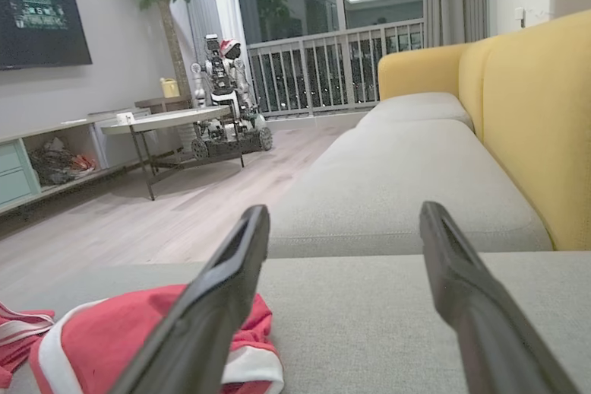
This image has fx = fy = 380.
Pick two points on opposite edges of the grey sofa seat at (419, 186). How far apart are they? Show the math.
Real span ≈ 50.6 cm
Opposite edges: (287, 191), (513, 184)
Span in the image = √((513 − 287)² + (191 − 184)²) = 226 px
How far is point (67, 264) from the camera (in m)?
1.534
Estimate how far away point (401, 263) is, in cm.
48.2
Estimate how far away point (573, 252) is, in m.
0.477
